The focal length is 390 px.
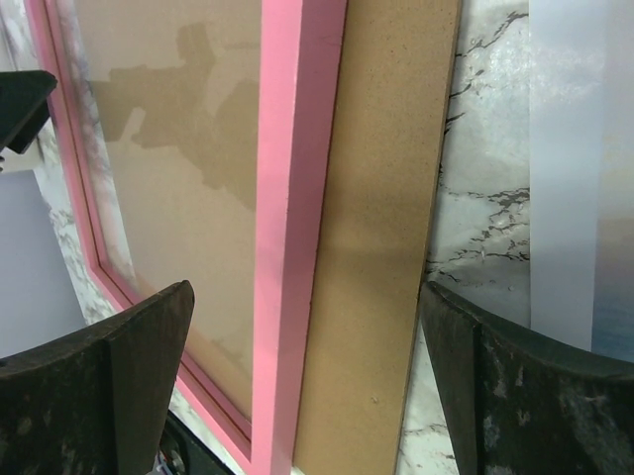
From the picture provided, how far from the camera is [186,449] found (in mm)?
469

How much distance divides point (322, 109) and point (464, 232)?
69mm

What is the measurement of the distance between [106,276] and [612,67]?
1.529 ft

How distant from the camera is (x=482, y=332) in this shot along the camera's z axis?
9.3cm

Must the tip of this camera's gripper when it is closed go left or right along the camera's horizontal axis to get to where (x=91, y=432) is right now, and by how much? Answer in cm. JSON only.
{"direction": "left", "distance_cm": 4.5}

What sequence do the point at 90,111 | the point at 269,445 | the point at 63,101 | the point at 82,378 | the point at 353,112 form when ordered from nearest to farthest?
the point at 82,378
the point at 353,112
the point at 269,445
the point at 90,111
the point at 63,101

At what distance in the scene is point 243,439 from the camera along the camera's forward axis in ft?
0.933

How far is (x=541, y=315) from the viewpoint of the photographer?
12.3 centimetres

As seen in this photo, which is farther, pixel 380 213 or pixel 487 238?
pixel 380 213

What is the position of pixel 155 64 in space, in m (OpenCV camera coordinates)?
(-0.101, -0.107, 0.235)

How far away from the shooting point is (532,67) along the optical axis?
104 mm

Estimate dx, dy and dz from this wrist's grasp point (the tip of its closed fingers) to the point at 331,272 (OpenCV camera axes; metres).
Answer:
(0.011, -0.004, 0.034)

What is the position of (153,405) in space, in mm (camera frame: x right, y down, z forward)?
(-50, 49, 114)

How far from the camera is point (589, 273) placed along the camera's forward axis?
11.0 cm

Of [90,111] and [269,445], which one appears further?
[90,111]

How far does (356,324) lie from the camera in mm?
182

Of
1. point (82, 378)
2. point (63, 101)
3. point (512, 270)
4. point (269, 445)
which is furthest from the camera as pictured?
point (63, 101)

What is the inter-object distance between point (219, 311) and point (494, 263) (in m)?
0.202

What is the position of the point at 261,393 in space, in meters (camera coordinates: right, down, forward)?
(-0.034, 0.088, 0.223)

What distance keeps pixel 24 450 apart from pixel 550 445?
91 millimetres

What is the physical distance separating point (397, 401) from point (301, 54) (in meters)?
0.151

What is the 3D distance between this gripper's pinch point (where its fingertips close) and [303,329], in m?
0.057

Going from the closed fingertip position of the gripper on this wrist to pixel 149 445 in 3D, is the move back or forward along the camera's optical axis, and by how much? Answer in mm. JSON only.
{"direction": "back", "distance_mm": 38}

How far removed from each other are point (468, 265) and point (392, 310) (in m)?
0.040

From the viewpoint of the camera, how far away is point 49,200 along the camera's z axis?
58.7 cm

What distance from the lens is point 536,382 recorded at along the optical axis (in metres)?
0.069

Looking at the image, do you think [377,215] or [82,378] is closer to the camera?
[82,378]
